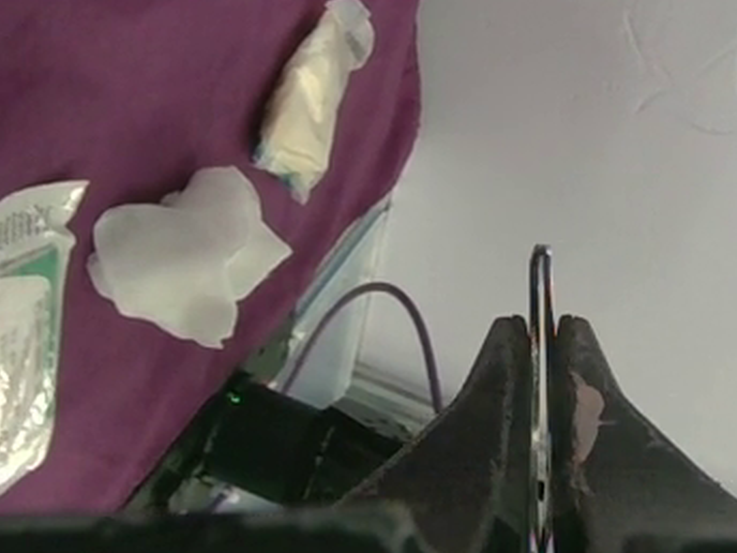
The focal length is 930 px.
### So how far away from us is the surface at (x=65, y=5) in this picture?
Approx. 31.2 cm

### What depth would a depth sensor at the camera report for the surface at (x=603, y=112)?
Approx. 71.1 cm

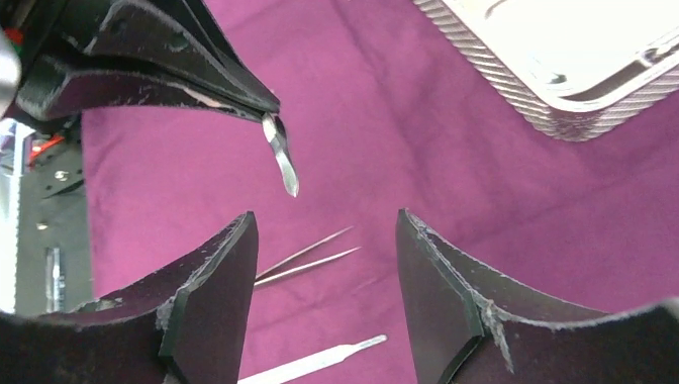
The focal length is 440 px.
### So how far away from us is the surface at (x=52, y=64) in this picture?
Approx. 13.0 cm

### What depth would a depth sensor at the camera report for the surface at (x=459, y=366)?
Approx. 8.0 cm

